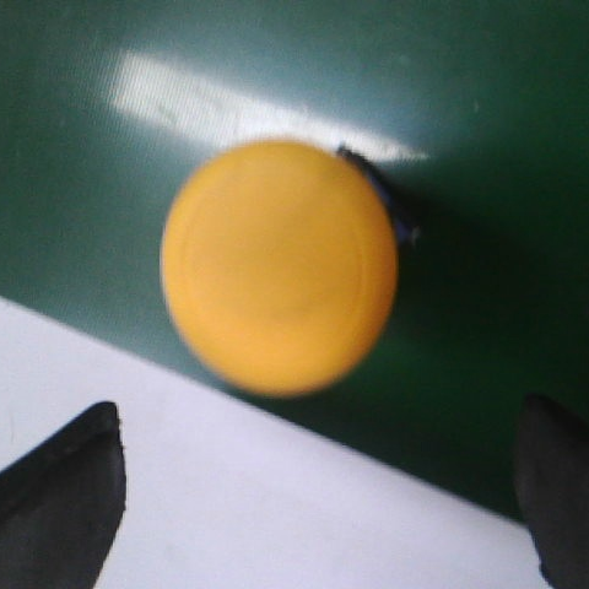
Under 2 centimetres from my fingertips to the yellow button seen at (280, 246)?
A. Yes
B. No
B

